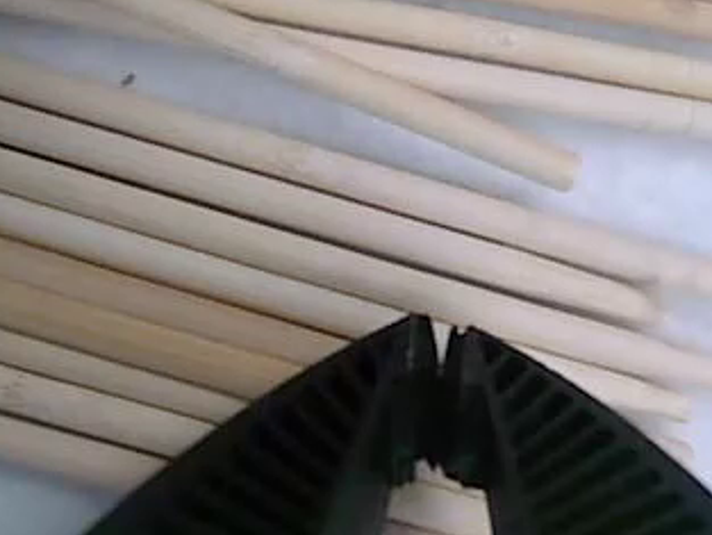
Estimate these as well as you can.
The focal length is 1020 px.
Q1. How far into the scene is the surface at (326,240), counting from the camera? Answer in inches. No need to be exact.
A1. Roughly 6 in from the viewpoint.

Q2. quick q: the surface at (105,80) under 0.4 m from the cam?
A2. Yes.

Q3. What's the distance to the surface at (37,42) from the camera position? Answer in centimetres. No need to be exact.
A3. The camera is 16 cm from the surface at (37,42).

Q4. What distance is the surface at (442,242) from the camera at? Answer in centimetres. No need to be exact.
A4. The depth is 15 cm.

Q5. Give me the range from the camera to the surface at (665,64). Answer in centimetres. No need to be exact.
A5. Estimated at 15 cm.

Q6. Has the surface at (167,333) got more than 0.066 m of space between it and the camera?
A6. Yes.

